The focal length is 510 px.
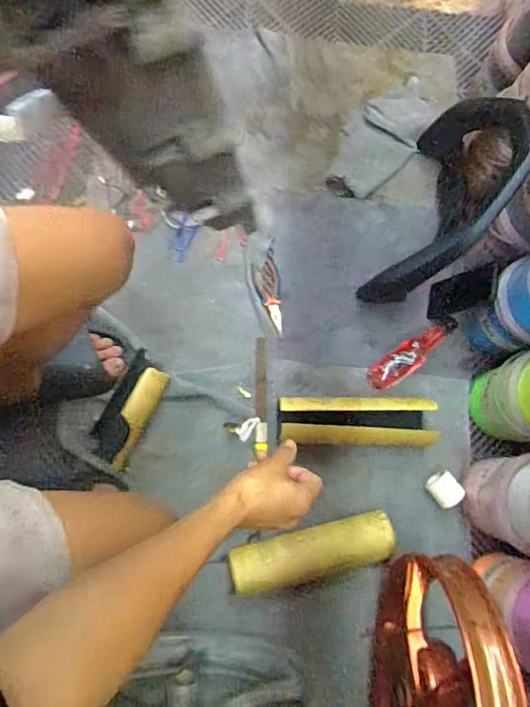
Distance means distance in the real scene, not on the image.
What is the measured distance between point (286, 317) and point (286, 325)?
17 mm

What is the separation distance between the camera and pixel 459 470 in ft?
3.025

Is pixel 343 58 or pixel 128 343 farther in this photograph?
pixel 343 58

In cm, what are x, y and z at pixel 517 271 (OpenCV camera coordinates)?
(40.6, -13.2, 81.3)

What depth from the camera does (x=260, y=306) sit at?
97.6cm

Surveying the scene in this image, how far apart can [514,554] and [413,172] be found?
30.08 inches

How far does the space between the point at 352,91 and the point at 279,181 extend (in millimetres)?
252

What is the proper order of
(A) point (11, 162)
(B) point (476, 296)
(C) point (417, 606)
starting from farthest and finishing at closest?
(A) point (11, 162)
(B) point (476, 296)
(C) point (417, 606)

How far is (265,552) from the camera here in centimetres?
85.2

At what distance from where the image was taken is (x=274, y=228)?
1015mm

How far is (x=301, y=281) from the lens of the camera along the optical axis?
1.012m

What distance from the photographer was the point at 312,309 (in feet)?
3.320

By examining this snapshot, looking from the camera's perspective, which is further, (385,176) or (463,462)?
(385,176)

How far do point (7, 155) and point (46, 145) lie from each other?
8.4 centimetres

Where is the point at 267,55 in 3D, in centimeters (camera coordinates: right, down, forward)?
(0.5, -62.9, 106.7)

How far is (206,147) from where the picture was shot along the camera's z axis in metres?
0.228

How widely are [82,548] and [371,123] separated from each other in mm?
958

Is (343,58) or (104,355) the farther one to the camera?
(343,58)

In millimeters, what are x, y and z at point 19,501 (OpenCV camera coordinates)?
(-230, 138, 473)

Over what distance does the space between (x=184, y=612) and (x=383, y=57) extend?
3.887 ft

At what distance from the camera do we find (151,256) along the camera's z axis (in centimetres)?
98.3

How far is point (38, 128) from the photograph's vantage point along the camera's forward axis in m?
1.009

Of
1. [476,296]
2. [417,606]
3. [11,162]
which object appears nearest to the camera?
[417,606]
